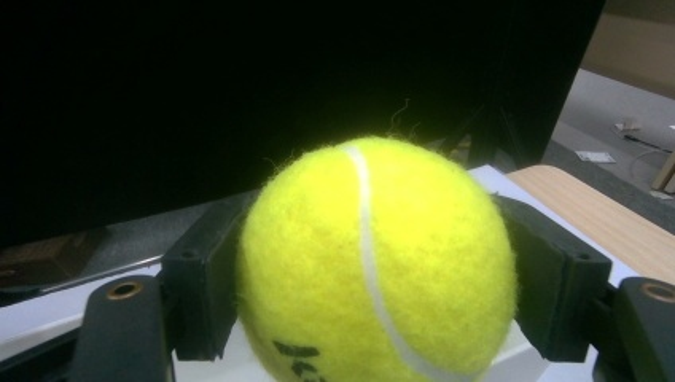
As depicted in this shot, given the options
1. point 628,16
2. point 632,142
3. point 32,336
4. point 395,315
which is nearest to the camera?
point 395,315

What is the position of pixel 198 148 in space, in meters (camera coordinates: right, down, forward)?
(-0.361, -0.109, 0.900)

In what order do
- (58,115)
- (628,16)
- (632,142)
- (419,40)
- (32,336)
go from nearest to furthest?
1. (32,336)
2. (58,115)
3. (419,40)
4. (628,16)
5. (632,142)

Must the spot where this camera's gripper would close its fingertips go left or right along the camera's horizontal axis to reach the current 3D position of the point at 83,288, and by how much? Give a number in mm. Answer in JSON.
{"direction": "left", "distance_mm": 232}

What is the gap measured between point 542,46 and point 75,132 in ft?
4.311

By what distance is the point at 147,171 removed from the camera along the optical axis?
898mm

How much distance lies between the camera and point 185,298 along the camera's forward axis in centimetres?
6.6

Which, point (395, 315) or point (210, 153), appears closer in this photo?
point (395, 315)

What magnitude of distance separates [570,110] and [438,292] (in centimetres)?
236.3

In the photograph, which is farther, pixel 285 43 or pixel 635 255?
pixel 285 43

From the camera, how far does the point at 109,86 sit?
741 mm

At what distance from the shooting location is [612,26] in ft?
4.546

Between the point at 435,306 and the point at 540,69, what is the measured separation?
129.8 cm

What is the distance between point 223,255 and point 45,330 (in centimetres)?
15.5

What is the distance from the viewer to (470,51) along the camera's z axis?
105.0cm

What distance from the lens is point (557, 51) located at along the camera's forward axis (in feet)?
3.472

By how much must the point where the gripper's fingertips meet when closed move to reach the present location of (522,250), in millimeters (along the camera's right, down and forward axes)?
(35, 8, -31)

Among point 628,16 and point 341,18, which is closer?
point 341,18

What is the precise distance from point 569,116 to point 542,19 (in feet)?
3.645

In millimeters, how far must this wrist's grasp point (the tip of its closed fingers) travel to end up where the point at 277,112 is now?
838

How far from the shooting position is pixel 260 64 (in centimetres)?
81.1

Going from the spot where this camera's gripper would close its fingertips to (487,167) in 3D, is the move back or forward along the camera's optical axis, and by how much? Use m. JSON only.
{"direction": "forward", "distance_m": 0.299}

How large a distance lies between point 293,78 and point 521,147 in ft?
3.074

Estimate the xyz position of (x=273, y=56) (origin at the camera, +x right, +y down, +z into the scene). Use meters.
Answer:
(-0.149, -0.314, 0.808)

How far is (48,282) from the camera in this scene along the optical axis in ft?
3.684

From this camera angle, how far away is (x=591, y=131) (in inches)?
69.68

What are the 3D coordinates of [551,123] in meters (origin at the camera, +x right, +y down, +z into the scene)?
(0.743, -0.233, 1.190)
